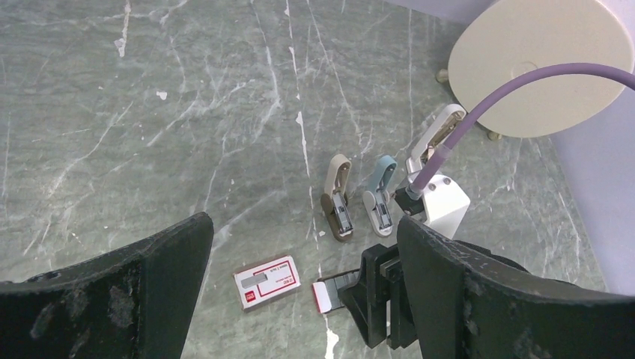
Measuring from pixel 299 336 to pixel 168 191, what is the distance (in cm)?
21.9

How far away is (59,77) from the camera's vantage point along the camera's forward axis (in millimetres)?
350

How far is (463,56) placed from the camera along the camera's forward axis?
538 millimetres

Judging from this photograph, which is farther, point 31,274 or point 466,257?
point 31,274

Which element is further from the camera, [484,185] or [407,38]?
[407,38]

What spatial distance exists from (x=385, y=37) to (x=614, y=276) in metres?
0.66

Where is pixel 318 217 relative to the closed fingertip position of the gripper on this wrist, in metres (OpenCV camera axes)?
(0.009, 0.029, 0.271)

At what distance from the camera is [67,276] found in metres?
0.08

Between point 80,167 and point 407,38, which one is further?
point 407,38

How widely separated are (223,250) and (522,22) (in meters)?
0.51

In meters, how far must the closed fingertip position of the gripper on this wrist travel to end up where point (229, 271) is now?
0.24

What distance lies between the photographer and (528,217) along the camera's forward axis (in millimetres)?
593

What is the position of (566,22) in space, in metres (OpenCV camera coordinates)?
(0.333, -0.212, 0.426)

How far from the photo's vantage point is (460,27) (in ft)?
2.34

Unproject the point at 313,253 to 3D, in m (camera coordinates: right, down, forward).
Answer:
(-0.004, 0.089, 0.402)

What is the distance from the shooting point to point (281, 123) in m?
0.45

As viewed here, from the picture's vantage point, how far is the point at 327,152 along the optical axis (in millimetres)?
460

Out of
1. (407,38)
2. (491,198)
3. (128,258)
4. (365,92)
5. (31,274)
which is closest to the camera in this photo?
(128,258)

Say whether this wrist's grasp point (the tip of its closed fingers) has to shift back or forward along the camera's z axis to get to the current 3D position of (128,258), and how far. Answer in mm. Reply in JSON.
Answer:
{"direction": "back", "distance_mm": 60}

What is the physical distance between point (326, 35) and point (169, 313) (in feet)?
1.71

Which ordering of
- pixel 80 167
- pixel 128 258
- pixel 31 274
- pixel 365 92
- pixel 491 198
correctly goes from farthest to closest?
pixel 491 198
pixel 365 92
pixel 80 167
pixel 31 274
pixel 128 258

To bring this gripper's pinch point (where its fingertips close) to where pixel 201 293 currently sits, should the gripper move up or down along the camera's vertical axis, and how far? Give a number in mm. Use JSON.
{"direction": "down", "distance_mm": 100}

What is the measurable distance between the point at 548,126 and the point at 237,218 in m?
0.51

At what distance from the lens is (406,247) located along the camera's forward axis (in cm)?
13.3

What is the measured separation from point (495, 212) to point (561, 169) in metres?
0.27

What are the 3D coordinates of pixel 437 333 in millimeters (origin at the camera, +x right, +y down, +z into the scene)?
(37, 47, 99)

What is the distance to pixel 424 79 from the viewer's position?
602 millimetres
